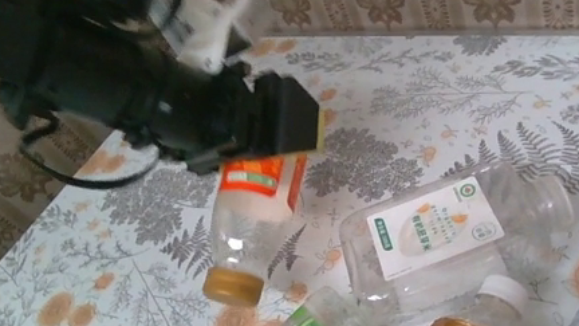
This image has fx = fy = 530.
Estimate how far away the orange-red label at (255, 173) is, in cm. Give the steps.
Physical size ≈ 4.0 cm
Edge pixels: (223, 170), (280, 177)
Apparent size = sqrt((280 - 223)^2 + (177 - 170)^2) = 57 px
Distance = focal length * physical size / apparent size = 530 * 4.0 / 57 = 37.2 cm
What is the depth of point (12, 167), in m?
0.658
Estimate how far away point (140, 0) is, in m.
0.280
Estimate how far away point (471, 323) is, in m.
0.308
